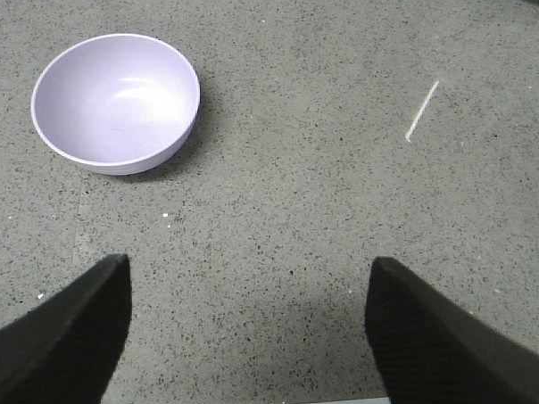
I want to know the distance between the gripper fingertips and the bowl seen at (115, 102).
=> 33 centimetres.
